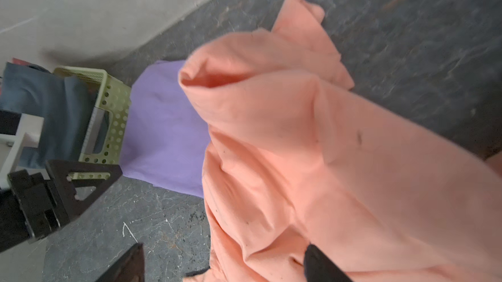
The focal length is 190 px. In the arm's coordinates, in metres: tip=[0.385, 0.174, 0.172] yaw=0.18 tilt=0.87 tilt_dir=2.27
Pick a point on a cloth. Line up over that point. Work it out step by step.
Cloth: pixel (277, 166)
Where the gripper would land: (289, 220)
Gap right in the image ~ -0.004 m
Gap up in the image ~ 0.058 m
Image right, in the arm's axes = (cos(yaw), sin(yaw)) = (cos(0.18), sin(0.18)) = (0.984, 0.179)
Image up, in the arm's axes = (-sin(yaw), cos(yaw)) = (-0.179, 0.984)
Move = gap right * image right + gap up * image up = -0.004 * (0.984, 0.179) + 0.058 * (-0.179, 0.984) = (-0.014, 0.056) m
Target = tip + move = (0.385, 0.174) + (-0.014, 0.056) = (0.371, 0.230) m
Length of the move = sqrt((-0.014)**2 + 0.056**2) = 0.058 m
Lined up before the move (within 0.02 m)? 0.058 >= 0.02, so no
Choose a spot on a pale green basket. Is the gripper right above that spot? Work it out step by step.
Pale green basket: pixel (114, 92)
Where the gripper would land: (289, 220)
Gap right in the image ~ -0.293 m
Gap up in the image ~ 0.210 m
Image right, in the arm's axes = (cos(yaw), sin(yaw)) = (cos(0.18), sin(0.18)) = (0.984, 0.179)
Image up, in the arm's axes = (-sin(yaw), cos(yaw)) = (-0.179, 0.984)
Move = gap right * image right + gap up * image up = -0.293 * (0.984, 0.179) + 0.210 * (-0.179, 0.984) = (-0.326, 0.154) m
Target = tip + move = (0.385, 0.174) + (-0.326, 0.154) = (0.059, 0.328) m
Length of the move = sqrt((-0.326)**2 + 0.154**2) = 0.361 m
Lined up (within 0.02 m)? 0.361 >= 0.02, so no
